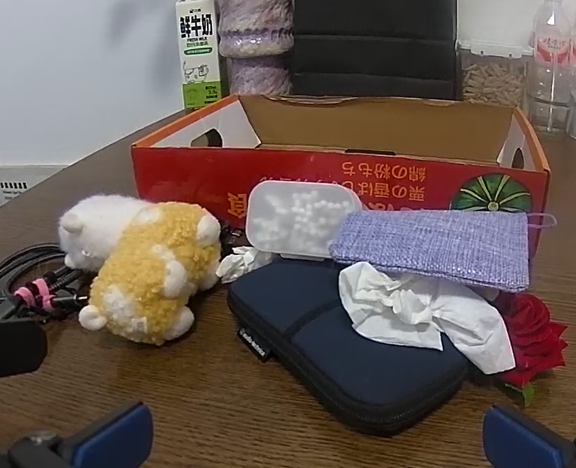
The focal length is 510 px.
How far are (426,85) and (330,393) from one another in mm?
618

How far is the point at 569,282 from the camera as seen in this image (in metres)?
0.317

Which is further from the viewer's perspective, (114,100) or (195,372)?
(114,100)

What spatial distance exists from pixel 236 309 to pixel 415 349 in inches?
4.18

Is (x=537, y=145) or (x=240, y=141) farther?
(x=240, y=141)

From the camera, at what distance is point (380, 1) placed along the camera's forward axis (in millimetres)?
710

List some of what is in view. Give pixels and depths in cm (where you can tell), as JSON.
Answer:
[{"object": "white-and-yellow plush toy", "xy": [148, 271], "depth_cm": 27.1}, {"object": "navy zip case", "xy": [346, 360], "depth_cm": 23.4}, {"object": "red rose", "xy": [534, 333], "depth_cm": 23.1}, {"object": "coiled braided cable", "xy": [18, 281]}, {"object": "open red cardboard box", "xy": [319, 175]}, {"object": "purple woven pouch", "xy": [435, 247], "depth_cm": 25.2}]

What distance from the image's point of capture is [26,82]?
45.45 inches

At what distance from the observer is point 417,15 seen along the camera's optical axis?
69.4 centimetres

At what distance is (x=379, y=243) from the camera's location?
0.257 m

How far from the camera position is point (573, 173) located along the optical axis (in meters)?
0.526

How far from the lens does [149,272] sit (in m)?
0.271

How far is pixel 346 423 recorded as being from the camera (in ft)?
0.742

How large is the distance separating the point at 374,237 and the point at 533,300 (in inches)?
3.59

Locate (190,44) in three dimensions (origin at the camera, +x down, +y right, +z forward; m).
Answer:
(-0.340, -0.176, 0.856)

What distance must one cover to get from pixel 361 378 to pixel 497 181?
17.9cm

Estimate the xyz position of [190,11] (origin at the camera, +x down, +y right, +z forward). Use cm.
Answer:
(-39.6, -17.6, 83.3)

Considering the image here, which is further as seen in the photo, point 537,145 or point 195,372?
point 537,145
